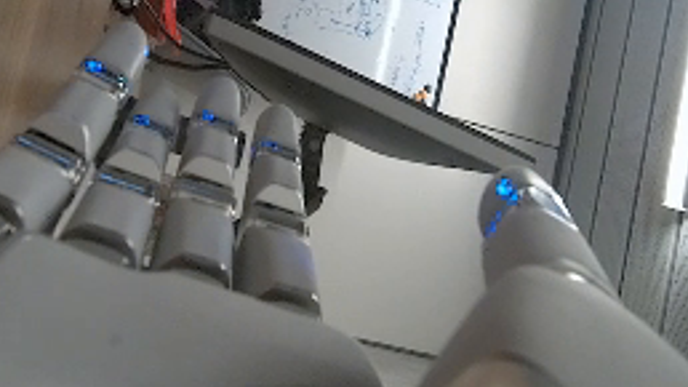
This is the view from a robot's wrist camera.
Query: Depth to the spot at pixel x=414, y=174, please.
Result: I'd estimate 93.1 in.
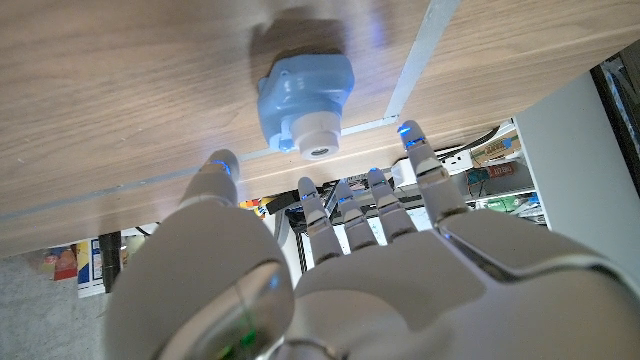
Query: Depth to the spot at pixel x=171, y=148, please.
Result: I'd estimate 8.3 in.
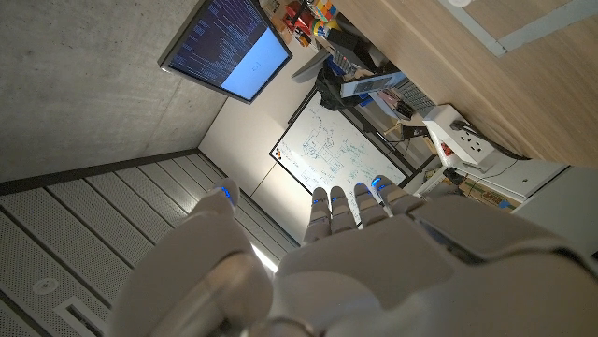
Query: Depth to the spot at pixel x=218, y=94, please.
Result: I'd estimate 87.1 in.
